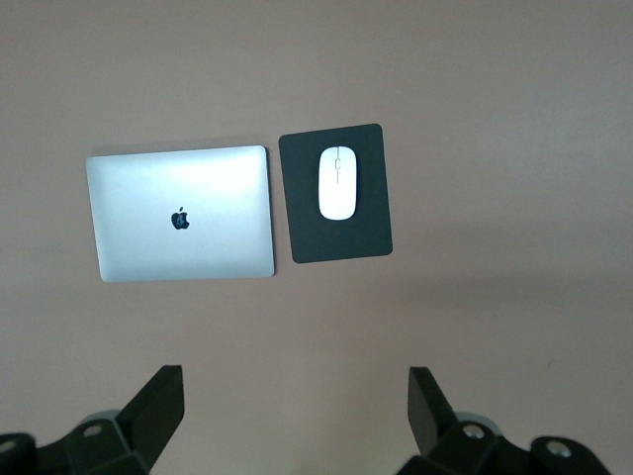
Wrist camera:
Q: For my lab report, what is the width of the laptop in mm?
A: about 211 millimetres
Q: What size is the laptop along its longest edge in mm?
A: about 305 millimetres
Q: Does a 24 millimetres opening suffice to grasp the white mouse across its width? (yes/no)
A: no
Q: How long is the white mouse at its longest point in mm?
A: about 114 millimetres
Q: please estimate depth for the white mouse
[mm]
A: about 593 millimetres
